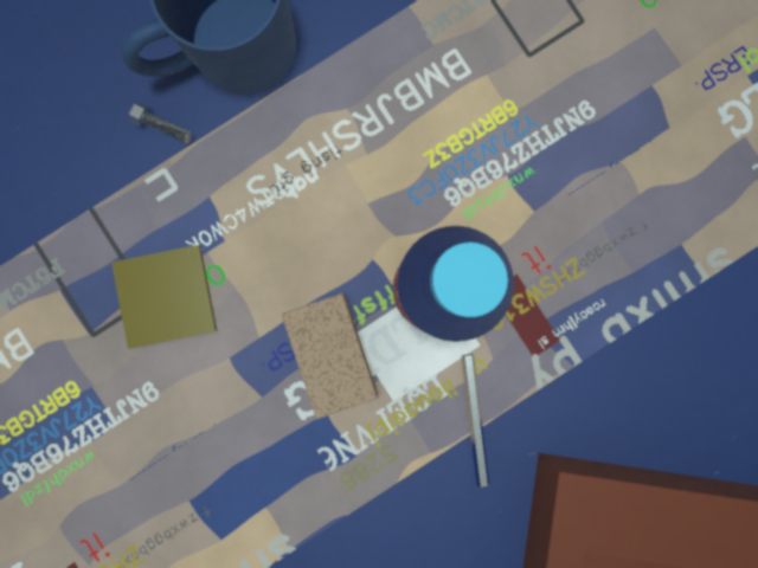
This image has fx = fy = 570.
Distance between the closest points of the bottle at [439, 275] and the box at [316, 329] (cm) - 2.9 centimeters
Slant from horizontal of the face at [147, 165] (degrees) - 1°
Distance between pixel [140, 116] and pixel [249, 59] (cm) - 8.9 centimeters
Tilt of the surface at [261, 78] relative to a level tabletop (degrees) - 88°
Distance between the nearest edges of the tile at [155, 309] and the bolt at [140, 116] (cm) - 6.6 centimeters
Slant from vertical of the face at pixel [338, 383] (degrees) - 90°
